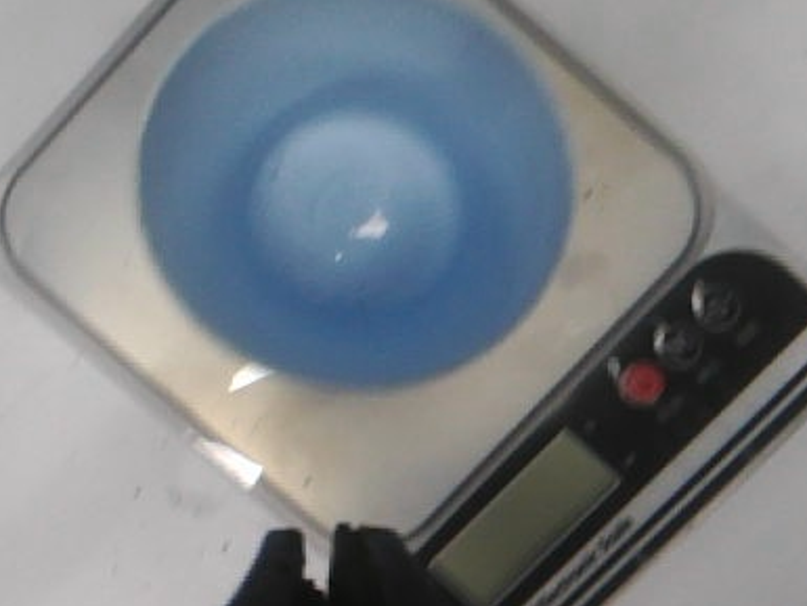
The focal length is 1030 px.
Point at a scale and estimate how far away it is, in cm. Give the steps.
Location: (533, 468)
Endpoints: (134, 27), (686, 520)
Span in pixels = √((686 - 134)² + (520 - 27)²) = 740 px
Physical span ≈ 19.4 cm
Depth = focal length × physical span / span in pixels = 1030 × 19.4 / 740 = 27.0 cm
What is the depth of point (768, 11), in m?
0.290
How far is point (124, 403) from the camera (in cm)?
30.2
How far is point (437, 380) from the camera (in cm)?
26.2
